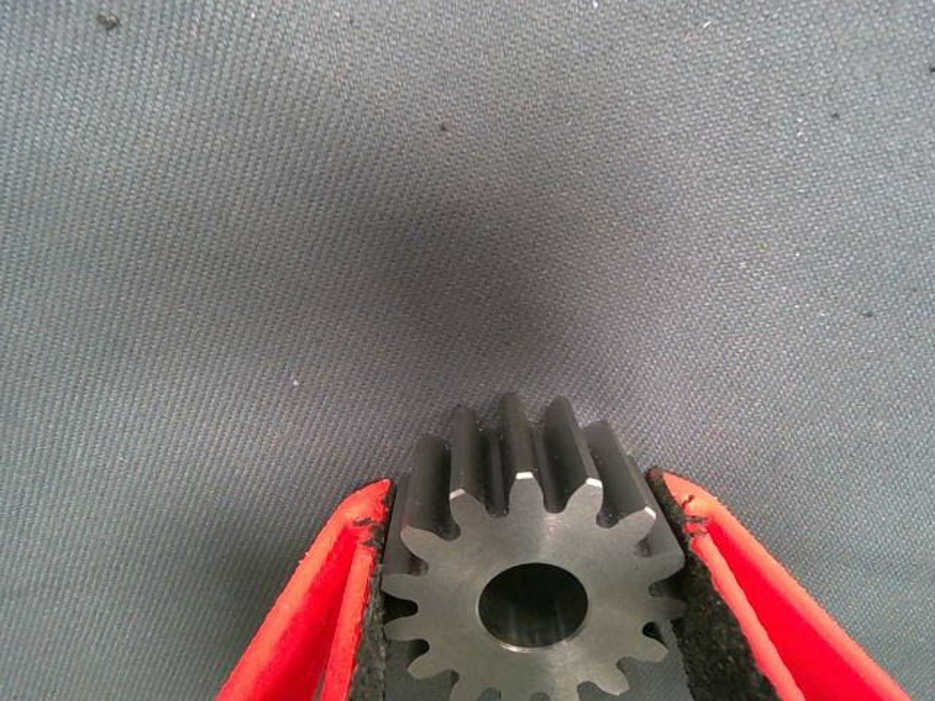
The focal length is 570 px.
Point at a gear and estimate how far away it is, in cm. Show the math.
Pixel: (531, 546)
Edge pixels: (387, 547), (678, 547)
Span in pixels = 678 - 387 = 291 px
Physical span ≈ 3.8 cm
Distance from the camera = focal length * physical span / span in pixels = 570 * 3.8 / 291 = 7.4 cm
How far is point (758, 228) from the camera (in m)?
0.081
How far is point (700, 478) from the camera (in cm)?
9.6
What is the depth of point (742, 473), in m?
0.096
